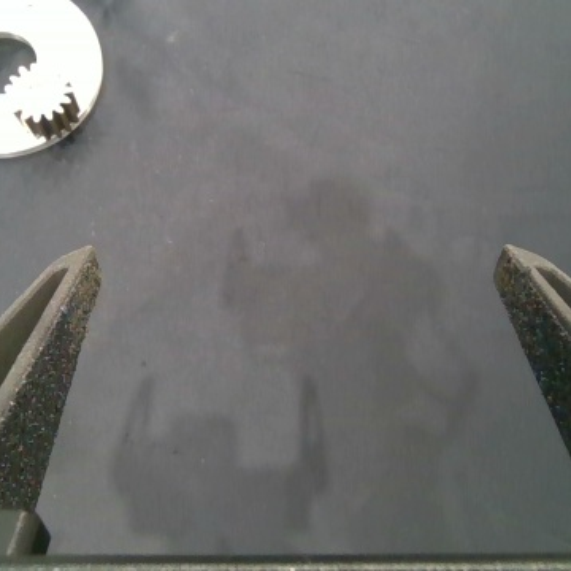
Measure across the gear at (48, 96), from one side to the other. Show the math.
Real size ≈ 4.0 cm
Opposite edges: (22, 122), (65, 80)
Size in pixels = √((65 - 22)² + (122 - 80)²) = 60 px
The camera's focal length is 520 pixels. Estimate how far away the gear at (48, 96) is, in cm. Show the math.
Depth = focal length · real size / size in pixels = 520 · 4.0 / 60 = 34.7 cm
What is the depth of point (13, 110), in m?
0.331
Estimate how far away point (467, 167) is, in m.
0.381
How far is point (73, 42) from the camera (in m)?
0.370
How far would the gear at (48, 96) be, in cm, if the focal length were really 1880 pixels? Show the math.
Depth = focal length · real size / size in pixels = 1880 · 4.0 / 60 = 125.3 cm
